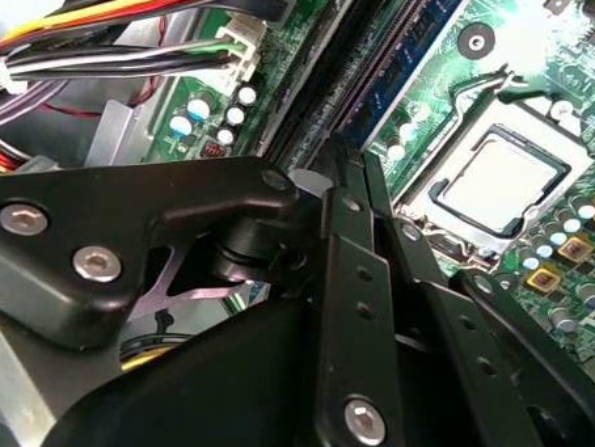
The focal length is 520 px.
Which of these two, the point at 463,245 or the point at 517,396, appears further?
the point at 463,245

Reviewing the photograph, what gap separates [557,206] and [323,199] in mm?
113

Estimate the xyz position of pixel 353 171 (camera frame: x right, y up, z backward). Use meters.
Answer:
(0.016, 0.015, -0.150)

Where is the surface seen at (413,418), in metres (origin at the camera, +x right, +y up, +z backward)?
(0.018, -0.029, -0.079)

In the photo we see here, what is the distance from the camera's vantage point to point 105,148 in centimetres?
20.8

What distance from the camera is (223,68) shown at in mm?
151

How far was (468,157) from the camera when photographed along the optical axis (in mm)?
184

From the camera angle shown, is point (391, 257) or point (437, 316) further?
point (391, 257)

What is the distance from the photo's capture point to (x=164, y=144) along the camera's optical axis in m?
0.200

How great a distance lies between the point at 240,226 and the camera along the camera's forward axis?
112 millimetres

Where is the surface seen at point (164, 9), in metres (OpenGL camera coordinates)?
(-0.032, 0.051, -0.122)

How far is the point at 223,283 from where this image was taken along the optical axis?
0.118 metres

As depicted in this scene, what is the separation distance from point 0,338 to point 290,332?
4.2cm

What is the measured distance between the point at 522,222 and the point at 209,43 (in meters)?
0.132

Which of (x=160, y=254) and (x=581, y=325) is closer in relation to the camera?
(x=160, y=254)

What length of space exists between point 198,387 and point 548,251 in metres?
0.173

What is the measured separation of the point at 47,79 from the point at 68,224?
67 millimetres

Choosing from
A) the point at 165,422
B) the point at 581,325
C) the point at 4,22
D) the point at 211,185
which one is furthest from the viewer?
the point at 581,325

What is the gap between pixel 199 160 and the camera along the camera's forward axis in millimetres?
112

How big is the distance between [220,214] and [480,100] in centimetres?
11.2

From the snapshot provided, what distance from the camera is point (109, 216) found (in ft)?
0.281

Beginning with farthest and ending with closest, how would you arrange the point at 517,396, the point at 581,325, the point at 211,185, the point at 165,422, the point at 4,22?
the point at 581,325 → the point at 4,22 → the point at 211,185 → the point at 517,396 → the point at 165,422

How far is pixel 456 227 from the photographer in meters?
0.201
